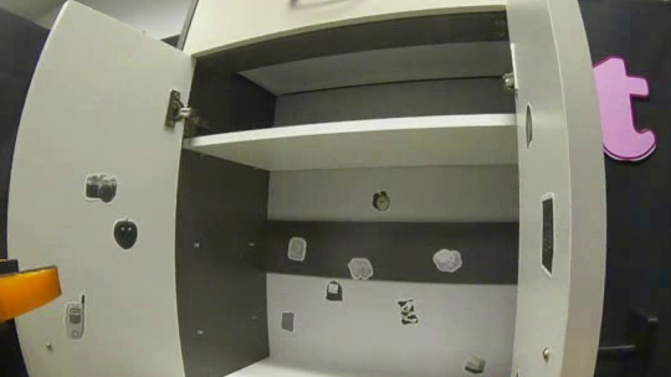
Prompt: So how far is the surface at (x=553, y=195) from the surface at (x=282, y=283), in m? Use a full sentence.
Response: The distance from the surface at (x=553, y=195) to the surface at (x=282, y=283) is 0.738 m.

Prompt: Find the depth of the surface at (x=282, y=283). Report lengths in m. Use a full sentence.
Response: From the lens, the surface at (x=282, y=283) is about 0.840 m away.

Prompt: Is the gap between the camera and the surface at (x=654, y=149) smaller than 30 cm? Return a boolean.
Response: False

